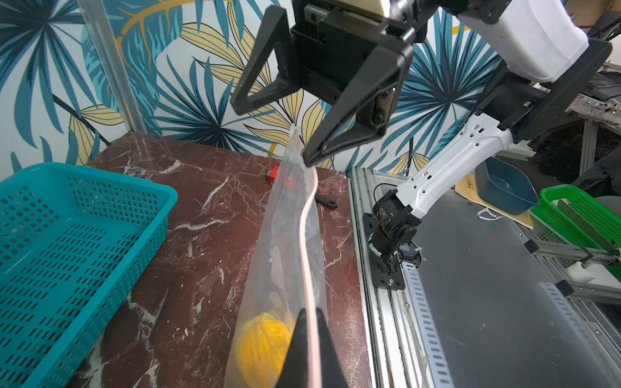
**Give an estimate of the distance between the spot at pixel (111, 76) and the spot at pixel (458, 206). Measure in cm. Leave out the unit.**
110.9

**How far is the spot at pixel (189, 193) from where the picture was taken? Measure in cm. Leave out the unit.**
55.5

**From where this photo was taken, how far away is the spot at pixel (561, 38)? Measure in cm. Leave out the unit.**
27.4

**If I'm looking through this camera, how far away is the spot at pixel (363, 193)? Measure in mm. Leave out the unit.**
685

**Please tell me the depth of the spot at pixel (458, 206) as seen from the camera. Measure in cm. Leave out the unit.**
72.3

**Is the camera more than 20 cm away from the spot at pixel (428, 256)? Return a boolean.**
True

